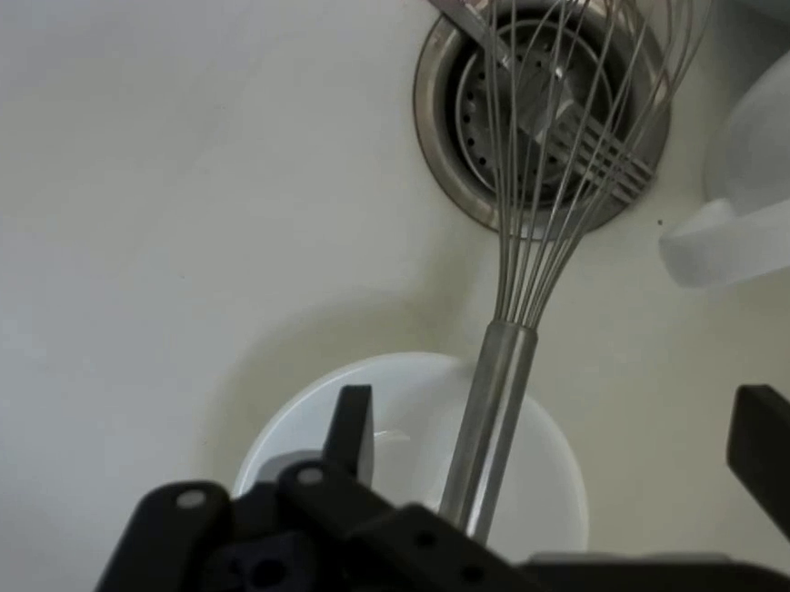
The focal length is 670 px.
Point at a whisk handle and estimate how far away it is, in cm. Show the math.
Position in the image: (511, 341)
Edge pixels: (461, 423), (511, 436)
Span in pixels = √((511 - 461)² + (436 - 423)²) = 52 px
True span ≈ 1.8 cm
Depth = focal length · true span / span in pixels = 670 · 1.8 / 52 = 23.2 cm
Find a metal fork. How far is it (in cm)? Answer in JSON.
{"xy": [555, 133], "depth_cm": 27.6}
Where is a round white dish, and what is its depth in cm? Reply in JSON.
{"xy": [418, 379], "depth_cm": 24.8}
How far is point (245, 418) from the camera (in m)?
0.267
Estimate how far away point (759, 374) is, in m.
0.292
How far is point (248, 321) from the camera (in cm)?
26.4
